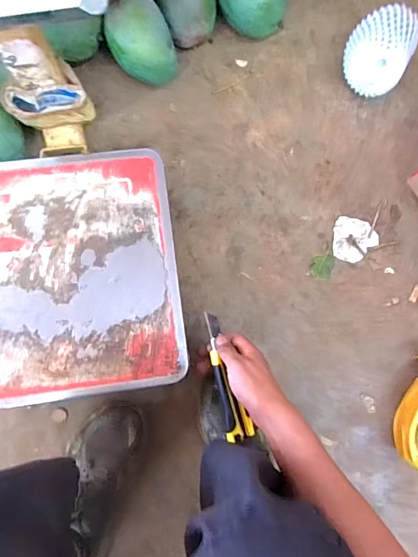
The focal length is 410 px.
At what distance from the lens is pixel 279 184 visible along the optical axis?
0.69 meters

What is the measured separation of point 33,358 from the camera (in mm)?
540

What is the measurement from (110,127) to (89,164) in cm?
13.2

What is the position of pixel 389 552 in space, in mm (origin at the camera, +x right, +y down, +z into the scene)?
(150, 228, 329)

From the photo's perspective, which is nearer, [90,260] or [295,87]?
[90,260]

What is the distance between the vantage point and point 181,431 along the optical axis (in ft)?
2.06

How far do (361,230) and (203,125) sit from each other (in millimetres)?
316

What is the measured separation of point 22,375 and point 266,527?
0.43m

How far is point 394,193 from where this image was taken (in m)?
0.69

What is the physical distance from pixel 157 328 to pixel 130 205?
17.7 centimetres

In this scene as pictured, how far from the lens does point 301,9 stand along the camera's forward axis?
28.72 inches

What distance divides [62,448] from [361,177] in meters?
0.65

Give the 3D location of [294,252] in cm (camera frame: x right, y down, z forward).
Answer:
(14.0, -4.3, 67.1)

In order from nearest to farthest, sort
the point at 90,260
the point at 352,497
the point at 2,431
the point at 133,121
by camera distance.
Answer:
the point at 352,497 < the point at 90,260 < the point at 2,431 < the point at 133,121

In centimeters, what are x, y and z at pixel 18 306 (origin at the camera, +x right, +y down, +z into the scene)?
(-25.6, 3.8, 54.9)

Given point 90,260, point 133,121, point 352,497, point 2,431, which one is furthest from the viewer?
point 133,121

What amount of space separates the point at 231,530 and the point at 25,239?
0.48 m

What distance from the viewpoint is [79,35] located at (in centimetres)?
61.2

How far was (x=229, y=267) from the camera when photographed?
664 mm

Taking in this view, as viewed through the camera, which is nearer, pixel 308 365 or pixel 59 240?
pixel 59 240

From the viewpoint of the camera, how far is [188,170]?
679 mm

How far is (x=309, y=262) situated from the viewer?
659 millimetres

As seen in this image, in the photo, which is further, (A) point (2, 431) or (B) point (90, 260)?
(A) point (2, 431)
